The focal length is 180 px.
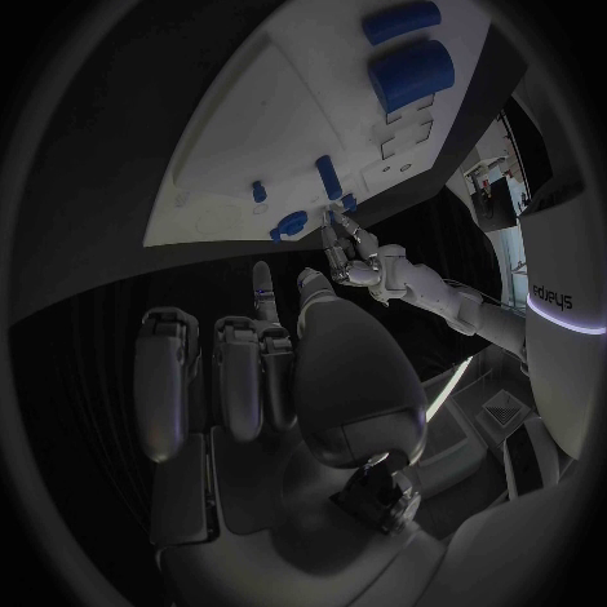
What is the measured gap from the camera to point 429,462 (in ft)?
4.492

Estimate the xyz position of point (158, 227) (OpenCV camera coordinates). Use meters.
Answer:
(-0.163, -0.068, 0.148)

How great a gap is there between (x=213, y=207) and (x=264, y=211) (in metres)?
0.083

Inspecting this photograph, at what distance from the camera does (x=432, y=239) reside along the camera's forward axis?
109.3 centimetres

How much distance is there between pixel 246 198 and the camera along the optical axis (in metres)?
0.170

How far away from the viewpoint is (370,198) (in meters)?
0.388

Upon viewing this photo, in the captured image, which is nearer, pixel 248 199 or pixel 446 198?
pixel 248 199

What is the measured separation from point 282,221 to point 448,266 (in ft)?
4.704

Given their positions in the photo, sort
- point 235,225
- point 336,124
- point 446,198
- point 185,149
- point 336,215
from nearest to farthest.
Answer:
point 185,149, point 336,124, point 235,225, point 336,215, point 446,198

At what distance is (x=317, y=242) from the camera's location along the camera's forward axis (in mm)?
630

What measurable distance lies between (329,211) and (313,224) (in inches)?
3.47

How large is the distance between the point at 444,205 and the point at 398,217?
43.7 centimetres

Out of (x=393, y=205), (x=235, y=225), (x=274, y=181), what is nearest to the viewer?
(x=274, y=181)

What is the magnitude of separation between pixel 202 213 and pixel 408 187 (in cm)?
50.7

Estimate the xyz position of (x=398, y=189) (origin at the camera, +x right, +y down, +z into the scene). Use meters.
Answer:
(0.254, -0.243, 0.386)

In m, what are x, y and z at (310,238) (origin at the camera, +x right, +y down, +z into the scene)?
(0.024, -0.171, 0.554)

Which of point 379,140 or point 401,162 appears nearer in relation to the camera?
point 379,140

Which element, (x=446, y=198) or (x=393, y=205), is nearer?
(x=393, y=205)

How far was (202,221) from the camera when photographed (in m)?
0.188

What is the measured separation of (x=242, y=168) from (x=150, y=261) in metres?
0.202

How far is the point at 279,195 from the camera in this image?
0.207 metres

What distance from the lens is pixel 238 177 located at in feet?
0.438

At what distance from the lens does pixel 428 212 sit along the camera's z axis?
41.89 inches
